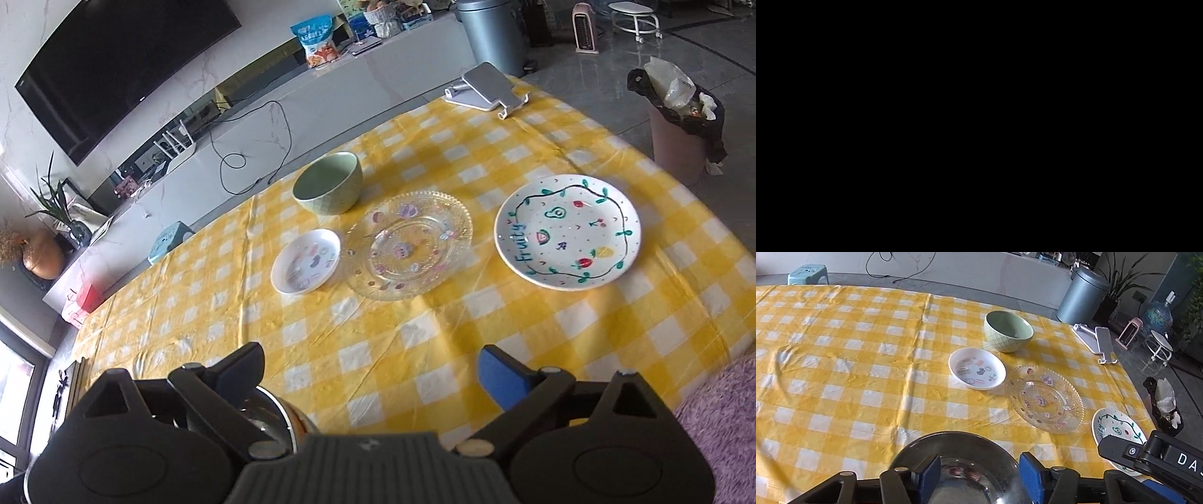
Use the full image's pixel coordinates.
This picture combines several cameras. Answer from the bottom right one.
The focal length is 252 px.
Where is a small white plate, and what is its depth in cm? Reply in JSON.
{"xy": [978, 372], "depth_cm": 42.3}
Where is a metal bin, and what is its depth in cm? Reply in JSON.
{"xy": [1080, 298], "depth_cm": 143.4}
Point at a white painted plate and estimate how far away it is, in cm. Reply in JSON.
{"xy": [1114, 426], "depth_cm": 42.6}
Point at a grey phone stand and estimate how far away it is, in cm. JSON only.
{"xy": [1097, 339], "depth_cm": 56.5}
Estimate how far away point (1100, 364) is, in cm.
57.0
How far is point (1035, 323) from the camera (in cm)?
60.1
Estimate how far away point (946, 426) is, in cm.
34.0
